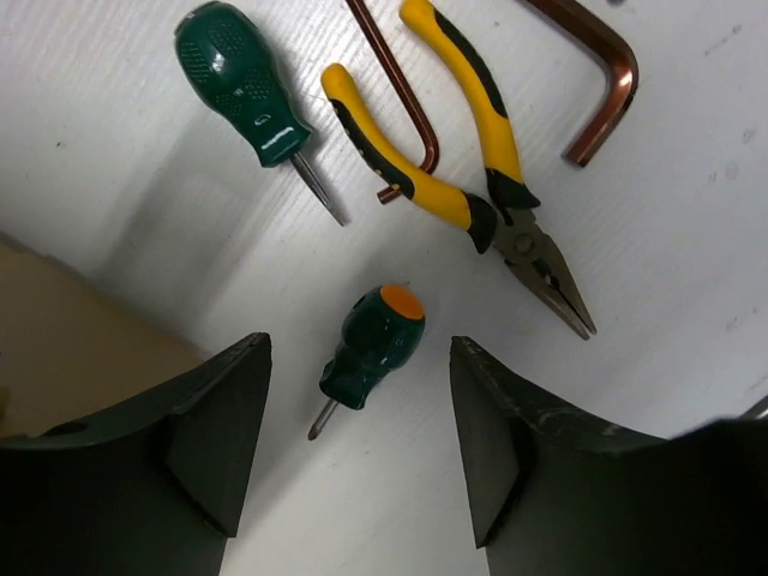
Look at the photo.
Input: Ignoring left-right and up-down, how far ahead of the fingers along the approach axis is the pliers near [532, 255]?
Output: 6.2 centimetres
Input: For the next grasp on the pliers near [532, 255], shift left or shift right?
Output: right
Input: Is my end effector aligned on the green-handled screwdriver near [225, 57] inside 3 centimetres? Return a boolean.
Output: false
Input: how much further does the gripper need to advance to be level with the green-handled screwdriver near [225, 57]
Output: 9.1 centimetres
